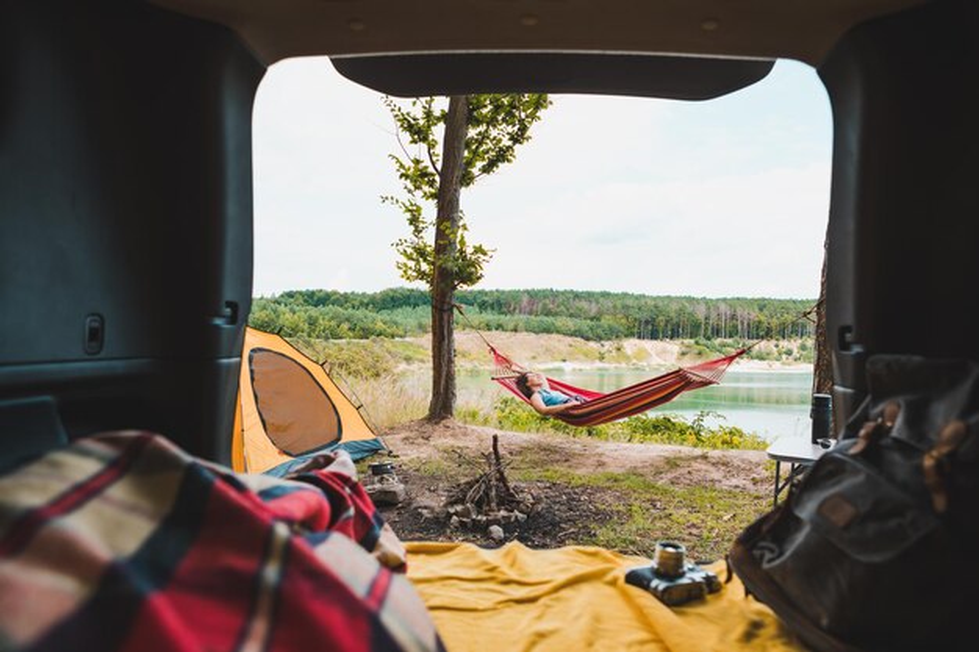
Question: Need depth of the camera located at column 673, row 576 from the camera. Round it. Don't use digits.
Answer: One hundred fourteen centimetres.

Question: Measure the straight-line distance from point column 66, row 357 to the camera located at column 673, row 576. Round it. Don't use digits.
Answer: Eighty-nine centimetres.

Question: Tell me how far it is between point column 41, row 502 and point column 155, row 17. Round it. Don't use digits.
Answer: Seventy-one centimetres.

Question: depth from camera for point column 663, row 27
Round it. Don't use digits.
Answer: One hundred sixteen centimetres.

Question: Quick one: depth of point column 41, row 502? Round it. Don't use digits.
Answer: Seventy-eight centimetres.

